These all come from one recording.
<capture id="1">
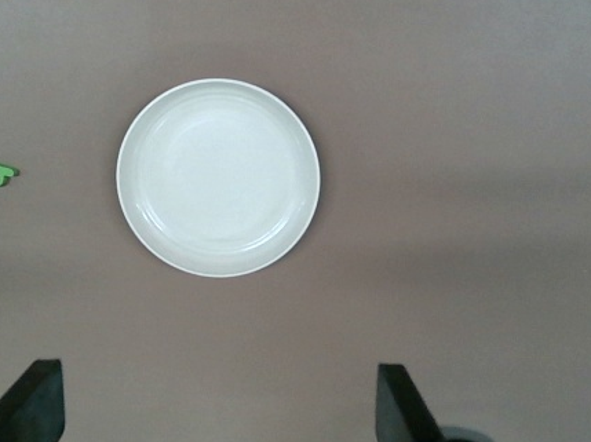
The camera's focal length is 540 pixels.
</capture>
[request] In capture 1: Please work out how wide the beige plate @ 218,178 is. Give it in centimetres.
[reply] 19.9
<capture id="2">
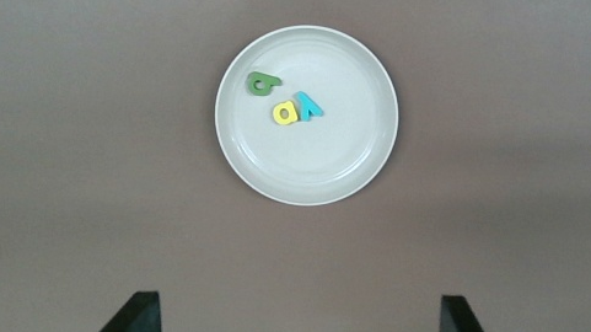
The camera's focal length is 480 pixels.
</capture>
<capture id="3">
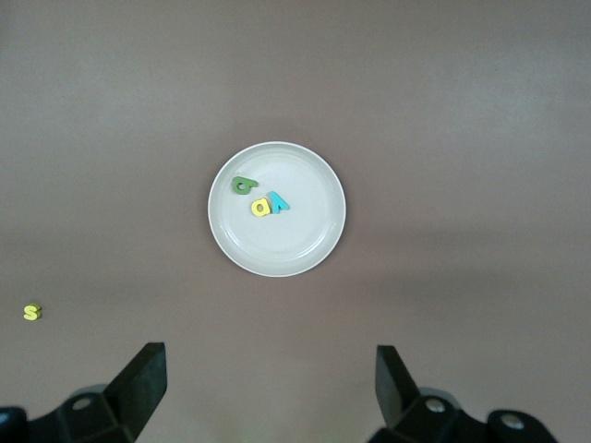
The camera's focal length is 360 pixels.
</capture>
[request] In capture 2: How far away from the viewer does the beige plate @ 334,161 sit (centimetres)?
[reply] 54.6
